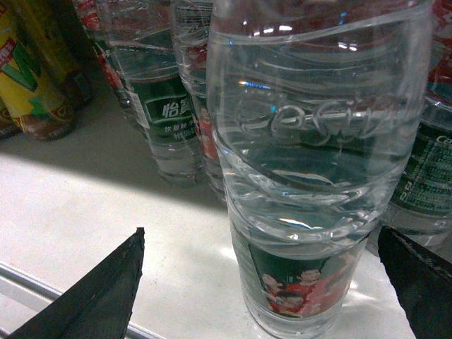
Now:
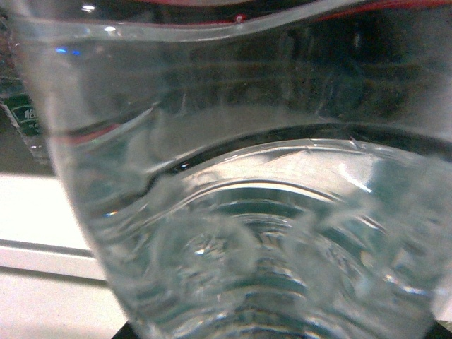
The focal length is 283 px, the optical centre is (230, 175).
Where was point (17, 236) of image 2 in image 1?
[139, 315]
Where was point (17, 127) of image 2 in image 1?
[145, 128]
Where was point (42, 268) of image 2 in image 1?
out of view
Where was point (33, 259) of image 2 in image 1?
out of view
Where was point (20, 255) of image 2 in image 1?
out of view
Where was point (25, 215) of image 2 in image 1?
[145, 267]
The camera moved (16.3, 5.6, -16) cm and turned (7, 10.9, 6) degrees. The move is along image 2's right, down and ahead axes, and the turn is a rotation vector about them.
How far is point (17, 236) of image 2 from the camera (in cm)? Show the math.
Match in image 1: (139, 315)
Lens distortion: small
With the camera's turn undone = (139, 315) rotated by (-7, -10.9, -6) degrees = (85, 389)
Disparity in y = 389 - 236 = 153 px
Pixels from centre = 389 - 175 = 214 px
Depth = (focal length · move down - pixels from centre · move ahead) / disparity = (283 · 5.6 - 214 · (-16)) / 153 = (1584.8 - (-3424)) / 153 = 5008.8 / 153 = 32.7 cm
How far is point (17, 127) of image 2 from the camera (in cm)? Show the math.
Match in image 1: (145, 128)
Lens distortion: small
With the camera's turn undone = (145, 128) rotated by (-7, -10.9, -6) degrees = (80, 173)
Disparity in x = 80 - 17 = 63 px
Pixels from centre = 80 - 230 = -150 px
Depth = (focal length · move right - pixels from centre · move ahead) / disparity = (283 · 16.3 - (-150) · (-16)) / 63 = (4612.9 - 2400) / 63 = 2212.9 / 63 = 35.1 cm
